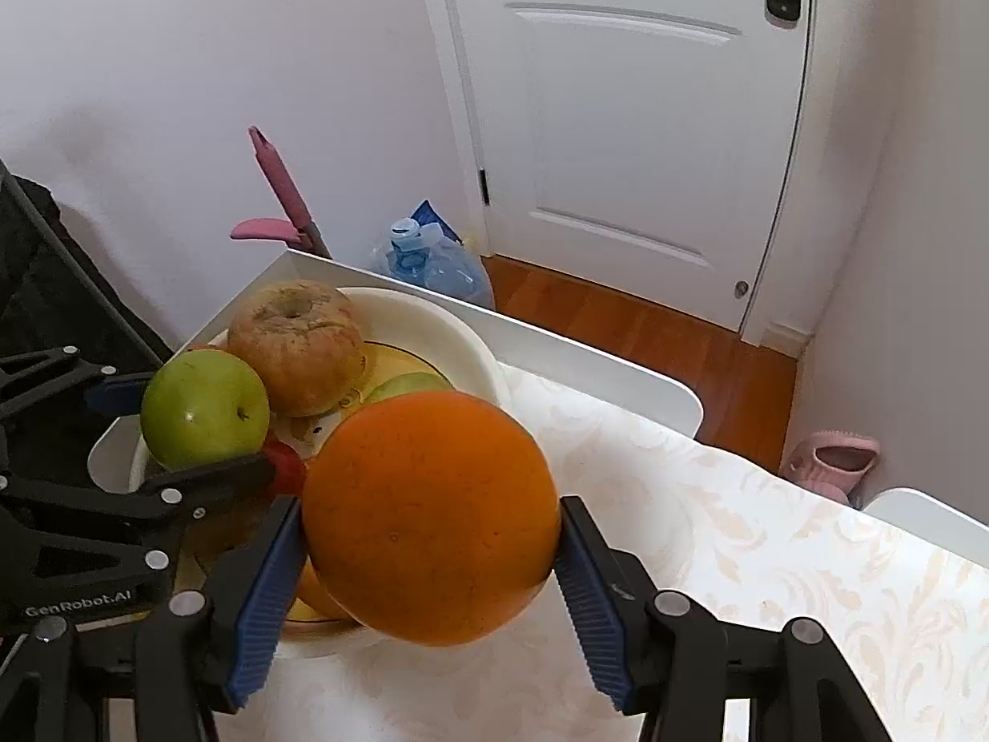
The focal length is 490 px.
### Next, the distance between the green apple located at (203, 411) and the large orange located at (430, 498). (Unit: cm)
Around 10.5 cm.

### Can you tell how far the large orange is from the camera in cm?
Around 10.0 cm.

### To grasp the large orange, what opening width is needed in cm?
Best guess: 5.7 cm.

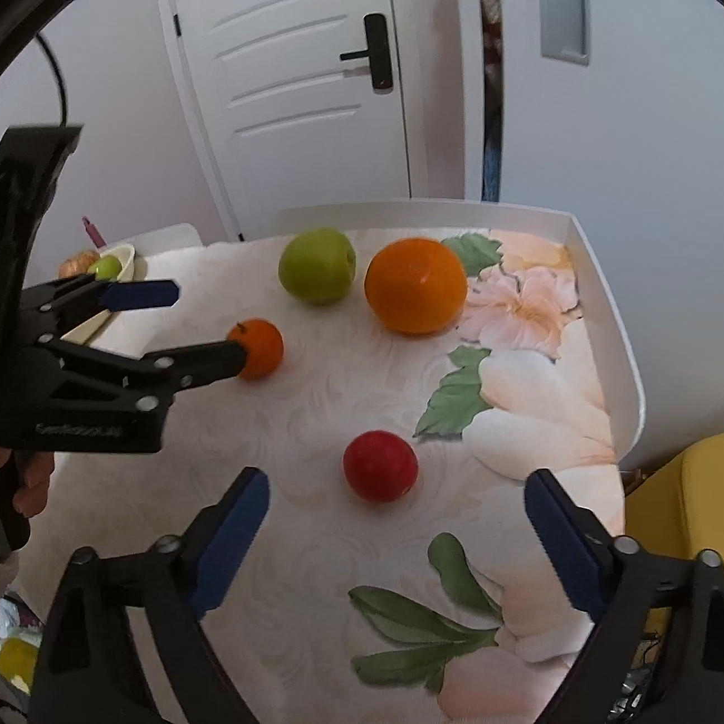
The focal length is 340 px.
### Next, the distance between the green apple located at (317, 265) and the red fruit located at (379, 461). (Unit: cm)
Around 13.4 cm.

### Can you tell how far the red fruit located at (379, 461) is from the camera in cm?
Around 13.6 cm.

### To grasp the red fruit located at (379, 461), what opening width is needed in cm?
Best guess: 3.0 cm.

